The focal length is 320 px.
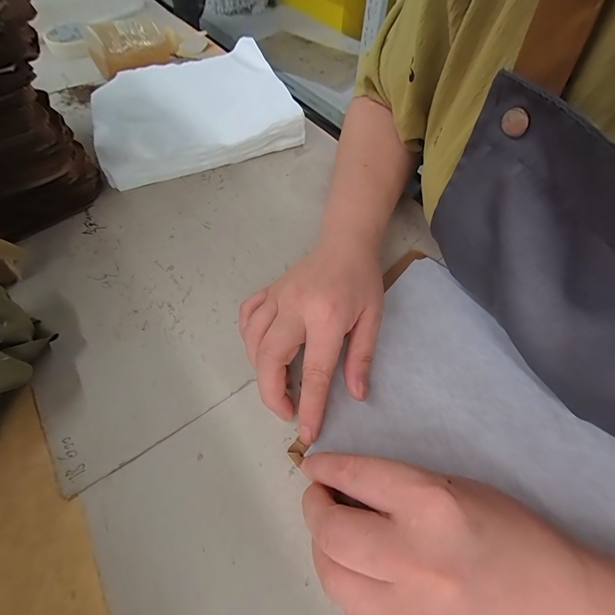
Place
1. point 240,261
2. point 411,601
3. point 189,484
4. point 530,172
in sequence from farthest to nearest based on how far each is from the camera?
point 240,261, point 189,484, point 530,172, point 411,601

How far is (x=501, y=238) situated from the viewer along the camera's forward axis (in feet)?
0.64

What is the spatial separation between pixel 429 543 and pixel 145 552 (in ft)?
0.51

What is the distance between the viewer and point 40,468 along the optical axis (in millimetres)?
202

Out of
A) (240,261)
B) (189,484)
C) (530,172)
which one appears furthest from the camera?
(240,261)

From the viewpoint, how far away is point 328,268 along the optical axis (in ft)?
0.73

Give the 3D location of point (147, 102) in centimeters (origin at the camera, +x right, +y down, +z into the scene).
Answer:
(-19.8, -25.4, 39.2)

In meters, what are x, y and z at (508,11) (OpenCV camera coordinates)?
(0.107, -0.158, 0.169)

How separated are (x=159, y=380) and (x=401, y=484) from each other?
176 millimetres

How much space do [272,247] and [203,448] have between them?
0.596 feet

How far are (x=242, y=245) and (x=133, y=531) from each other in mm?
228

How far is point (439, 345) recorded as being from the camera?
0.25 meters

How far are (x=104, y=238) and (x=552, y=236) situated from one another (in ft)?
1.17

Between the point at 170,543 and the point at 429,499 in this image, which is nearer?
the point at 429,499

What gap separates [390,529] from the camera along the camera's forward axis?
0.14 metres

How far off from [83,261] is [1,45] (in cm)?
15.4

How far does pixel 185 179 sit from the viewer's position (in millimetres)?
355

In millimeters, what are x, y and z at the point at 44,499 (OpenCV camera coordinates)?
(-160, 116, 192)

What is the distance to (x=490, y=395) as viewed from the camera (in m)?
0.23

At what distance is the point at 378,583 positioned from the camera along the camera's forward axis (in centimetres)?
13.3

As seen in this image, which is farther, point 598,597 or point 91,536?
point 91,536

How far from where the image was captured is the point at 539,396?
0.23 m

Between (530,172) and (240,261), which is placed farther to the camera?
(240,261)
